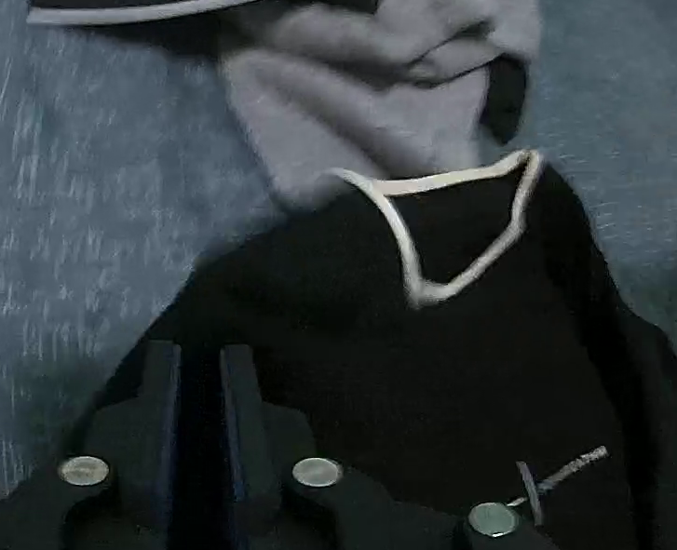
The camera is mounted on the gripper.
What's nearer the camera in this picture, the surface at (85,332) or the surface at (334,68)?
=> the surface at (85,332)
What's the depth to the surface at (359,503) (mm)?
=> about 77 mm
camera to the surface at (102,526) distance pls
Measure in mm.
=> about 70 mm
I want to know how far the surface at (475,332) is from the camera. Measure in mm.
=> about 266 mm
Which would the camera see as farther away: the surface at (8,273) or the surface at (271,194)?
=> the surface at (271,194)
